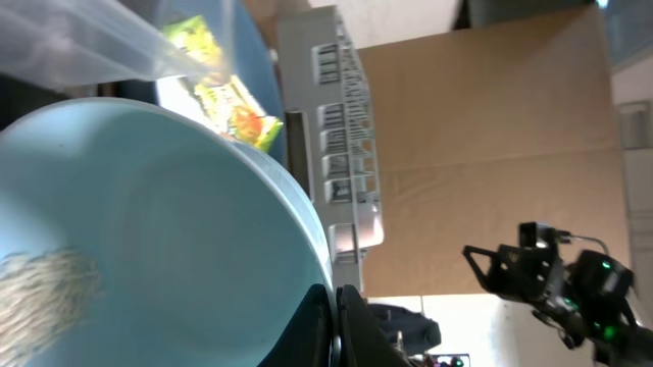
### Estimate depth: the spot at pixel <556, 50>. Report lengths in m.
0.938

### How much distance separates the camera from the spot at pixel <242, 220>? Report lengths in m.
0.132

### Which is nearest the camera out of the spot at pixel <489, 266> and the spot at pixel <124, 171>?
spot at pixel <124, 171>

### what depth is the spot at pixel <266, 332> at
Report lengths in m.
0.136

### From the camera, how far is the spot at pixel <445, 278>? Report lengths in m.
1.025

